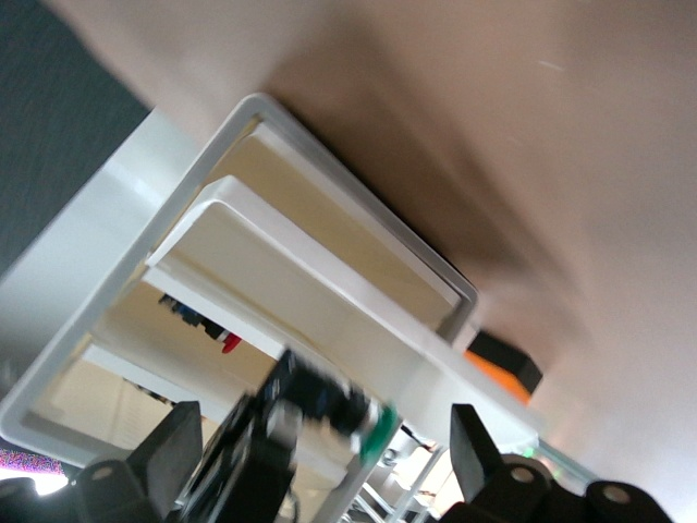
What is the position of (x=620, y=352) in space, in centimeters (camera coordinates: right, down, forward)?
(20.2, 6.5, 31.5)

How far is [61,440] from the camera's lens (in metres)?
0.302

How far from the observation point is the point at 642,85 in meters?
0.129

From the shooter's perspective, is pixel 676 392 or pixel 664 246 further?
pixel 676 392

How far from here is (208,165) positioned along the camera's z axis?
298 millimetres

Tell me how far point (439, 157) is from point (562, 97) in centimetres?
9.6

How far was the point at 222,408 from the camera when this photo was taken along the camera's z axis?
0.334 metres

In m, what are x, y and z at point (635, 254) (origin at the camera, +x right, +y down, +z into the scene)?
(0.137, -0.006, 0.202)

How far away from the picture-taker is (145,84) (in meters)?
0.568

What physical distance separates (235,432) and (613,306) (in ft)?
0.803

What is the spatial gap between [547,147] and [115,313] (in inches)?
12.46

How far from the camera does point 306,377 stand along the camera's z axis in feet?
0.901

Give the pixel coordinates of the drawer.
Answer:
[328,288]

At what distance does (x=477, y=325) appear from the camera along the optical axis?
1.747 feet

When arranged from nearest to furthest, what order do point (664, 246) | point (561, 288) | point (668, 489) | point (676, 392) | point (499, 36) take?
point (499, 36) < point (664, 246) < point (561, 288) < point (676, 392) < point (668, 489)

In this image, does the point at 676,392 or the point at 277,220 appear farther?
the point at 676,392

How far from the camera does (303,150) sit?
0.328 m

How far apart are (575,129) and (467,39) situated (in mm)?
53
